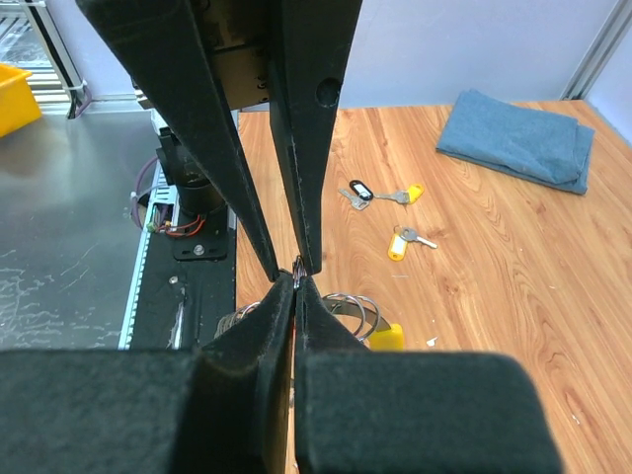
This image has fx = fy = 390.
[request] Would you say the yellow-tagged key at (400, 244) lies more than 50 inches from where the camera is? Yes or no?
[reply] no
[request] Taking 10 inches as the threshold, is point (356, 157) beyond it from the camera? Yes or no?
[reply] yes
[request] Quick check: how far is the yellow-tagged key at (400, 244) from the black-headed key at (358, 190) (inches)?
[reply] 4.6
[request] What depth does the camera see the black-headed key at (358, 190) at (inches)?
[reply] 23.6
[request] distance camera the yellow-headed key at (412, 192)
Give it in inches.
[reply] 23.7
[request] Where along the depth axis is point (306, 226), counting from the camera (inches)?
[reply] 5.7
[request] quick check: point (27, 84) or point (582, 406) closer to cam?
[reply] point (582, 406)
